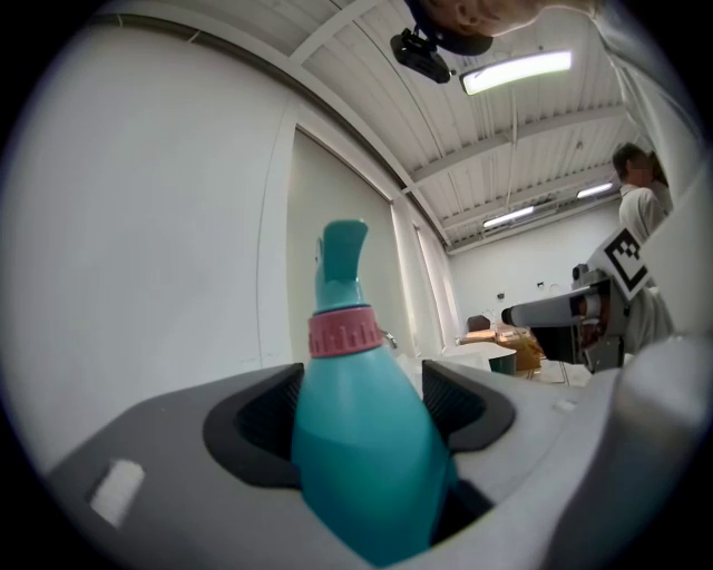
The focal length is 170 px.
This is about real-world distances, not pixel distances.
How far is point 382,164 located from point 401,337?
1851 millimetres

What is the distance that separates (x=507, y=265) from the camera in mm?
3350

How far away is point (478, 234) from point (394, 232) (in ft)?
10.311

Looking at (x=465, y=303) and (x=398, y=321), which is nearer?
(x=398, y=321)

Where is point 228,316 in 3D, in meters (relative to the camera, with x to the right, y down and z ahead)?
(-0.310, 0.078, 0.340)

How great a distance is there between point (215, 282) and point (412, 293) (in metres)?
1.650

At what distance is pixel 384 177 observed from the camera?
5.267 ft

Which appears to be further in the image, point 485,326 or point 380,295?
point 485,326

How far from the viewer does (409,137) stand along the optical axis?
1405 millimetres

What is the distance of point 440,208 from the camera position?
272.6 centimetres

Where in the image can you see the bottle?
(362, 446)

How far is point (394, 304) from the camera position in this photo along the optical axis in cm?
137.4

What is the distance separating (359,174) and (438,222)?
189.1cm

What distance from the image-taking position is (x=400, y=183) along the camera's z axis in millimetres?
1926

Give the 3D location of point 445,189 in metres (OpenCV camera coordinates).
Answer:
(1.340, -1.476, 2.248)

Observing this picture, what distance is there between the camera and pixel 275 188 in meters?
0.535

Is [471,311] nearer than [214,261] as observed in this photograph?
No

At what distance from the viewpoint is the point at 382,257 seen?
141.6 centimetres
